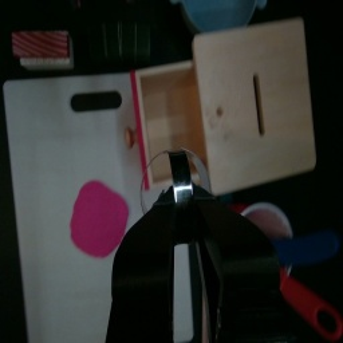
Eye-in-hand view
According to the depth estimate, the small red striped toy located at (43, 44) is 31.0 centimetres from the camera.
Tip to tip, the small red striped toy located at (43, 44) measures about 8.4 centimetres.
